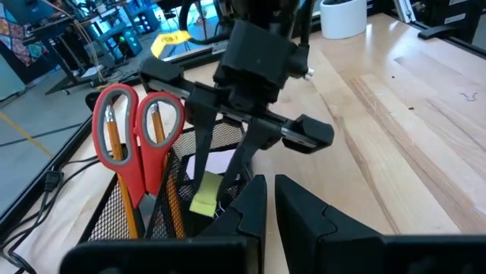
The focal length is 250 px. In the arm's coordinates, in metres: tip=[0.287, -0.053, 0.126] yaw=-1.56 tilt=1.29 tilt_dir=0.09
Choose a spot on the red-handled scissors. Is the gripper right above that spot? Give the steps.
Red-handled scissors: pixel (137, 144)
Going straight down, the gripper lands: below the picture
Offset right in the picture: about -0.105 m
Offset up in the picture: about 0.080 m
Picture right, in the arm's axes = (cos(yaw), sin(yaw)) = (cos(-1.56), sin(-1.56)) = (0.011, -1.000)
Picture up, in the arm's axes = (-sin(yaw), cos(yaw)) = (1.000, 0.011)
Move = offset right * picture right + offset up * picture up = -0.105 * (0.011, -1.000) + 0.080 * (1.000, 0.011) = (0.079, 0.106) m
Goal = tip + move = (0.287, -0.053) + (0.079, 0.106) = (0.366, 0.053) m
Length of the move = sqrt(0.079^2 + 0.106^2) = 0.132 m
Lined up (within 0.02 m)? 0.132 >= 0.02, so no
